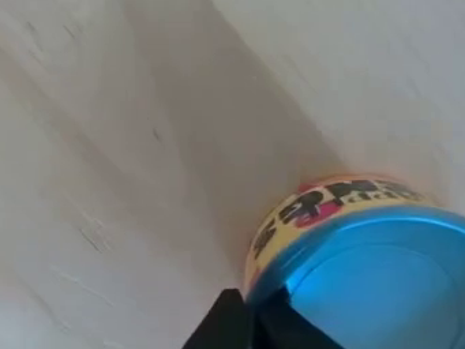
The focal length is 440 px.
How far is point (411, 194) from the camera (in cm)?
10.9
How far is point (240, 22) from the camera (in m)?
0.105
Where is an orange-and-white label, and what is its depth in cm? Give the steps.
Position in the image: (341, 194)
Opposite edges: (248, 252), (396, 180)
Size in the image = √((396 - 248)² + (252 - 180)²) = 165 px
True size ≈ 4.2 cm
Depth = focal length × true size / size in the image = 440 × 4.2 / 165 = 11.2 cm
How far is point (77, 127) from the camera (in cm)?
11.6
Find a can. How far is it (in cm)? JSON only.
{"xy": [398, 274], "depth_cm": 11.1}
